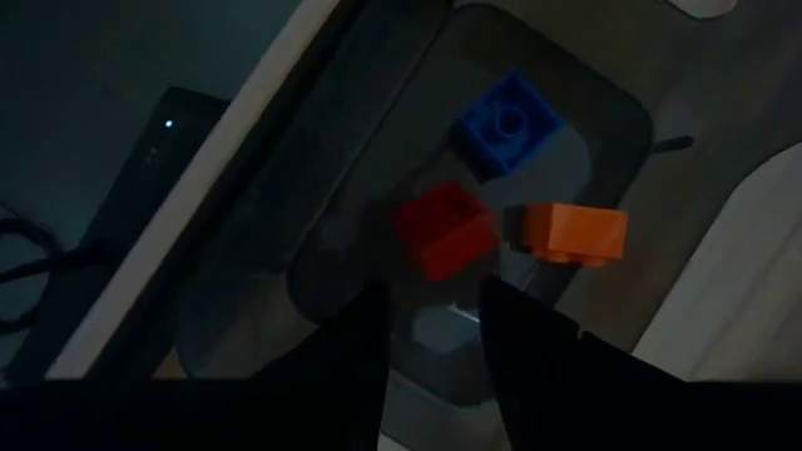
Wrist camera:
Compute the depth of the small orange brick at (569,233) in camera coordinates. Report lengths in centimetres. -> 16.1
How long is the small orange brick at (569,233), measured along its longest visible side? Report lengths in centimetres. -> 4.3
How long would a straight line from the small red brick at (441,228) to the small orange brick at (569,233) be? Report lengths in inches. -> 2.0
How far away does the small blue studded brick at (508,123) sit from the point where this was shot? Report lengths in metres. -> 0.169
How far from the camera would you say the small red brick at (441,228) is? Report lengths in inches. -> 6.4
